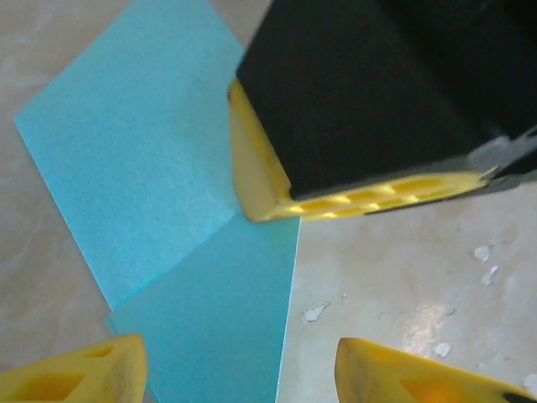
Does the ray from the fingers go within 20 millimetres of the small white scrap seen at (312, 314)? no
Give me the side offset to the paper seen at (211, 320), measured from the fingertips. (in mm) left by 11 millimetres
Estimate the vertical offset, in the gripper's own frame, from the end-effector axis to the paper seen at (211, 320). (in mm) down by 20 millimetres
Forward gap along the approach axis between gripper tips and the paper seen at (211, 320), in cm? 3.6 centimetres
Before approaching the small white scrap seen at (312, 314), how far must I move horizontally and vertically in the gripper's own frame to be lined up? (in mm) right by 29 millimetres / down by 27 millimetres
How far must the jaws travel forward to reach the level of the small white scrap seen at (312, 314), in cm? 4.8 centimetres
